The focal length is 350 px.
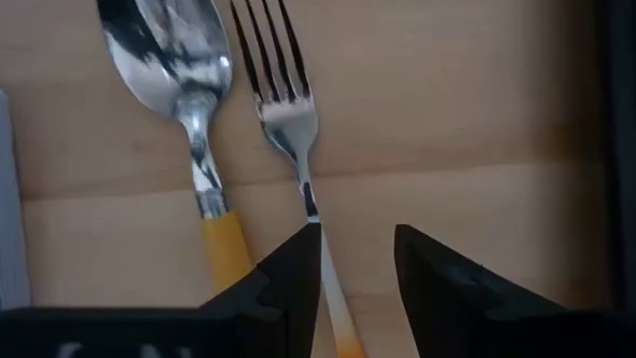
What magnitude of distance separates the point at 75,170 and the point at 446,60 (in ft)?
0.486

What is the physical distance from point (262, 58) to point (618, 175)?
0.419 ft

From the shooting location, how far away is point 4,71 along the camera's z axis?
5.21 inches

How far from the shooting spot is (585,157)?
0.432 feet

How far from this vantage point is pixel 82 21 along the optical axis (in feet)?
0.428

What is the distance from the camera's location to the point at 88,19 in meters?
0.130

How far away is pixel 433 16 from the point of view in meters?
0.130

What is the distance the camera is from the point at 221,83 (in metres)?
0.128

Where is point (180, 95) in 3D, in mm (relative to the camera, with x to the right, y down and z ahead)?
(-49, -30, 126)

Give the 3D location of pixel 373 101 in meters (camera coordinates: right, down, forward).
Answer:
(0.021, -0.030, 0.133)

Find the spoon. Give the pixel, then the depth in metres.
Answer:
[178, 65], 0.124 metres

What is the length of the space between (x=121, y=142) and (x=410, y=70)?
0.114 metres

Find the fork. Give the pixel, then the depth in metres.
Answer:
[290, 129], 0.132 metres

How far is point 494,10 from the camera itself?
0.423 ft

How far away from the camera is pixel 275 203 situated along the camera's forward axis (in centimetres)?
13.7

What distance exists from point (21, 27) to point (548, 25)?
0.196 metres
